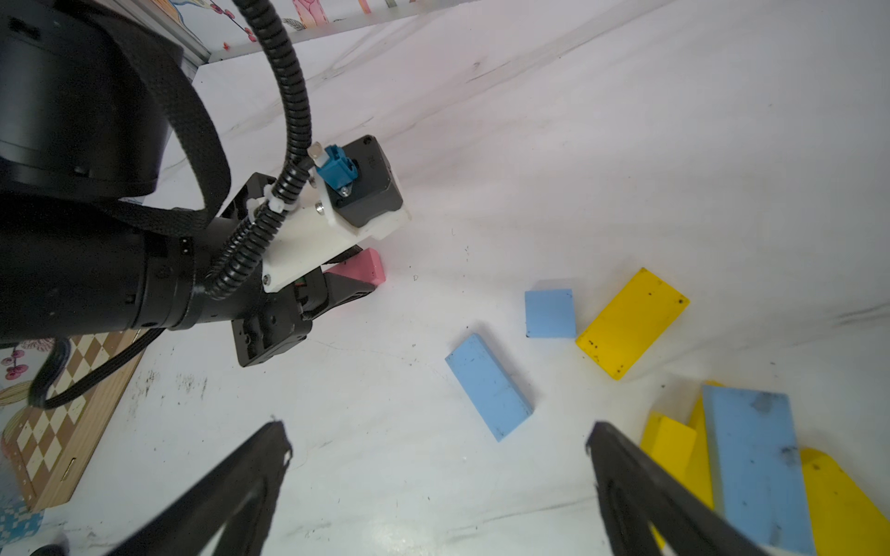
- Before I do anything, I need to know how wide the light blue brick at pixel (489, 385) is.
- 1.2 inches.
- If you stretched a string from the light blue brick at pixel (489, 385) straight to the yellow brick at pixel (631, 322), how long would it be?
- 3.7 inches.
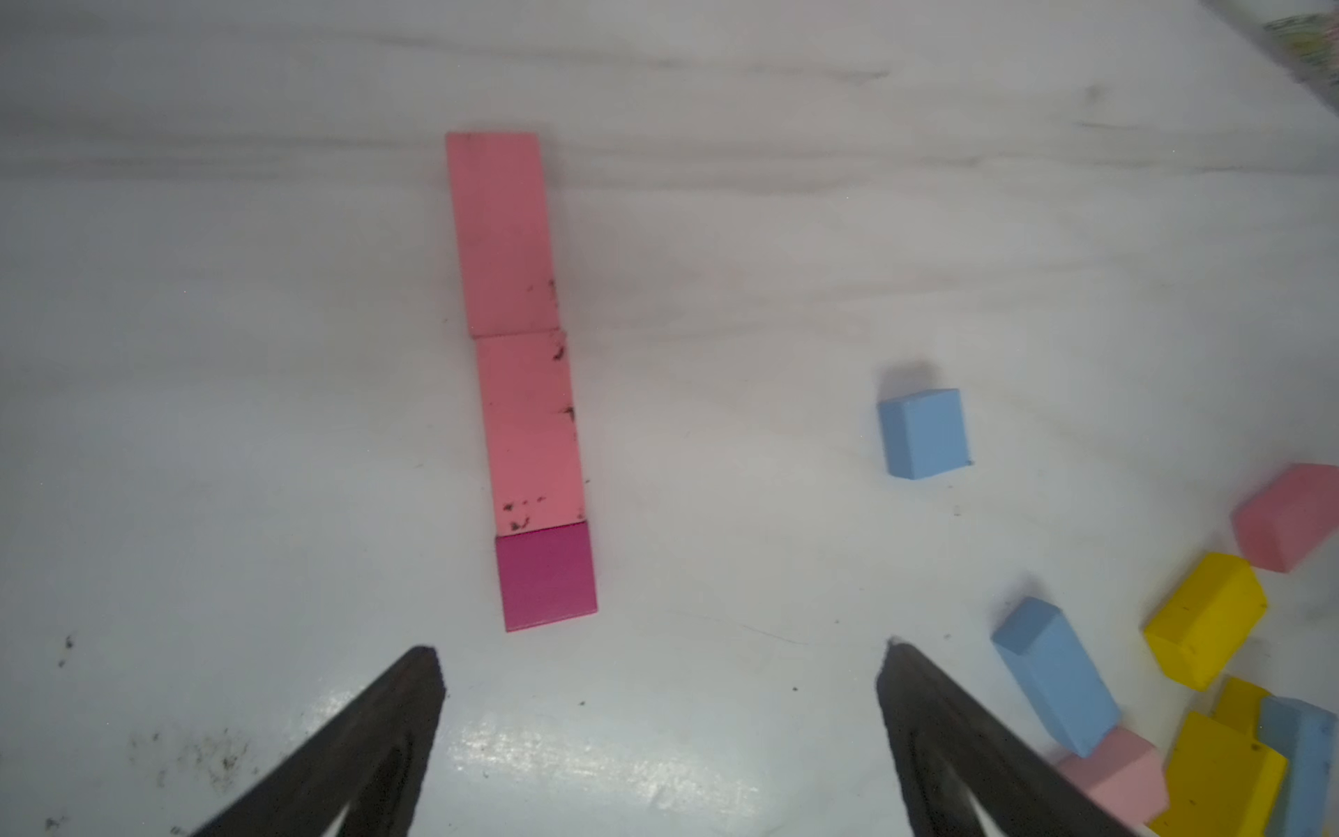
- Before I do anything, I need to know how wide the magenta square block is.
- 1.2 inches.
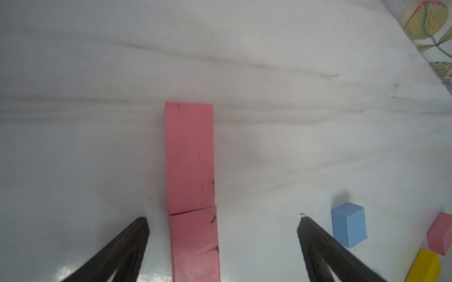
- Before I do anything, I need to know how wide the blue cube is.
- 1.2 inches.
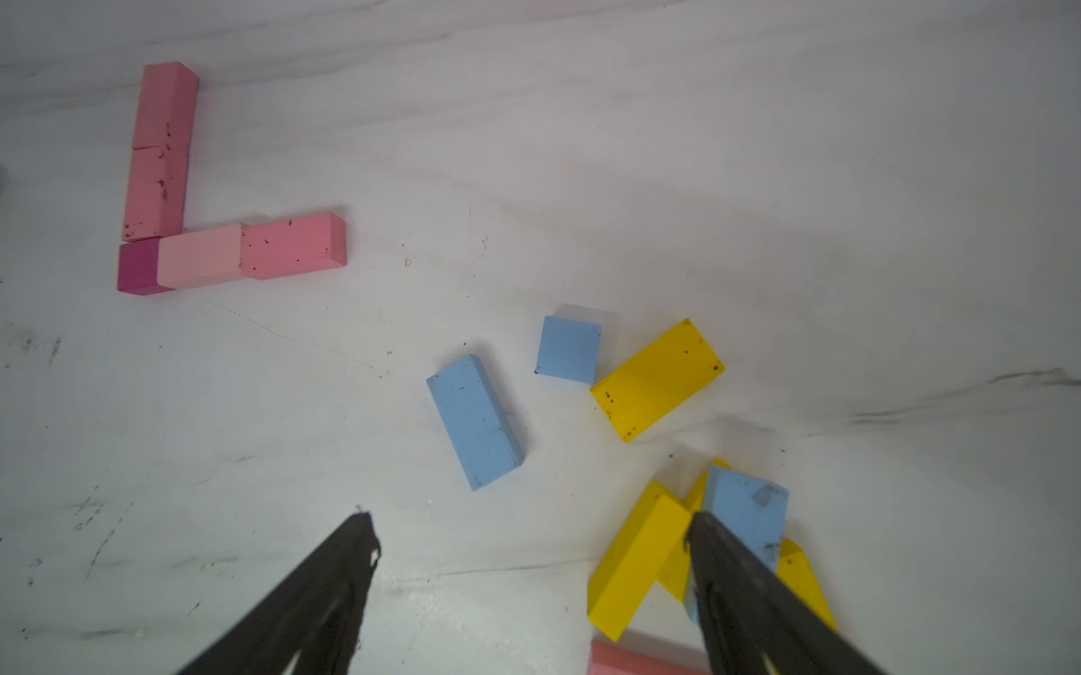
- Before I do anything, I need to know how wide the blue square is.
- 1.2 inches.
